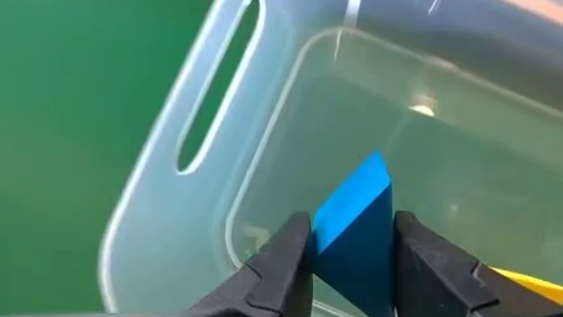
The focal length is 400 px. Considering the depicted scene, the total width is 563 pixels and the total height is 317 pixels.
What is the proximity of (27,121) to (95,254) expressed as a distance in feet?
0.225

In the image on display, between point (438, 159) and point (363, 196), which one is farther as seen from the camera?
point (438, 159)

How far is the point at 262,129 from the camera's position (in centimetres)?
18.5

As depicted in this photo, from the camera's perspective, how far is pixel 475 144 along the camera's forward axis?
17.7cm

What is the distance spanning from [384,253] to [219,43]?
13.8 cm

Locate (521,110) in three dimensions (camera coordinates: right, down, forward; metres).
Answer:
(0.113, -0.022, 0.178)

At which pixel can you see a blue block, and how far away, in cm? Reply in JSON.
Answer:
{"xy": [354, 234], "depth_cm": 8.9}

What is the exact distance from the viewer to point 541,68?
0.174 meters

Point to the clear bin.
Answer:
[222,172]

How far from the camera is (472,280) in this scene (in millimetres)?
64

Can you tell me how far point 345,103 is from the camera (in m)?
0.184

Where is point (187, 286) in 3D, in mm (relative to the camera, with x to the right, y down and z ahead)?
(-40, 55, 176)

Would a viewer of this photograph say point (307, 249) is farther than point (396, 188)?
No

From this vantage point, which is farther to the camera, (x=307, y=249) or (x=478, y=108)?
(x=478, y=108)

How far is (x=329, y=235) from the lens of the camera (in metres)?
0.092

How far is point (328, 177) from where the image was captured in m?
0.179

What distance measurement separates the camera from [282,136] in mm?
183

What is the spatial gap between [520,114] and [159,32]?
175 millimetres

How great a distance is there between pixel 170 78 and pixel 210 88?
0.064 feet
